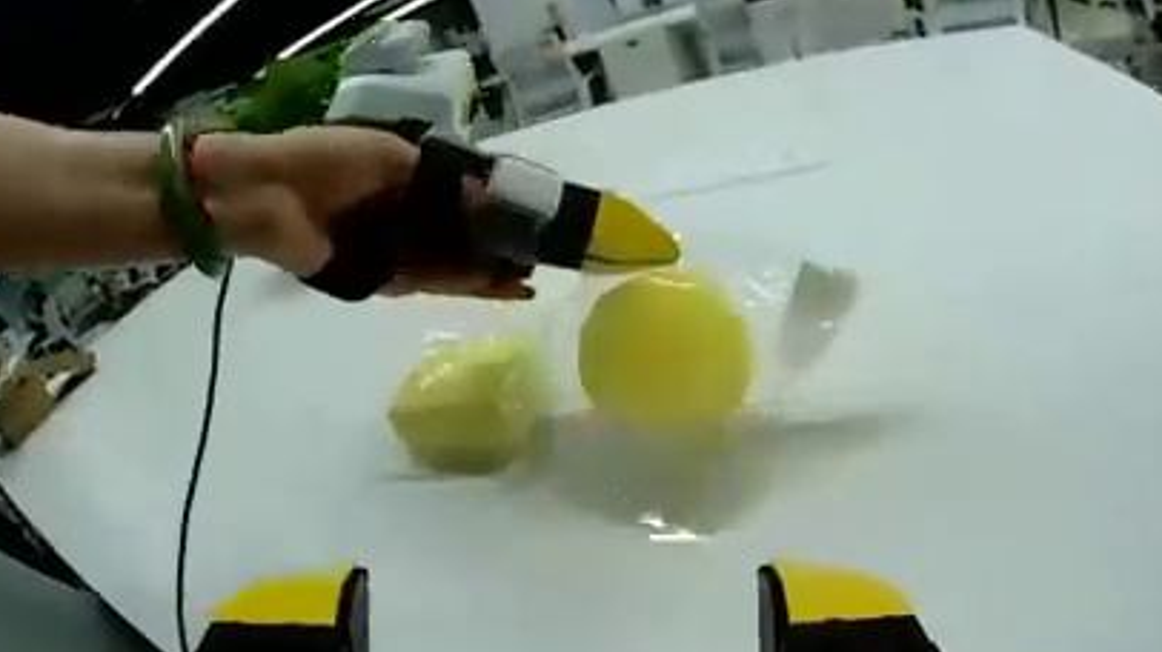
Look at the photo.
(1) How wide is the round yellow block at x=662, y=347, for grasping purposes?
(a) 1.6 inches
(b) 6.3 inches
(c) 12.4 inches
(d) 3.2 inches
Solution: (d) 3.2 inches
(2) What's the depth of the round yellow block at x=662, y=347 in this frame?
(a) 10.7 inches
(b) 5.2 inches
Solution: (a) 10.7 inches
